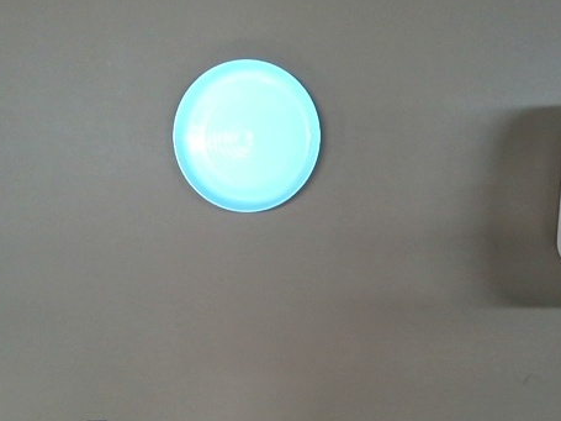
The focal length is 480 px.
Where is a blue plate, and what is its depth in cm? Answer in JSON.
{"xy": [247, 122], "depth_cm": 60.4}
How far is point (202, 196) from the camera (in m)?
0.615
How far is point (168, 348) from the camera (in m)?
0.673
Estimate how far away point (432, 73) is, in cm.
58.9
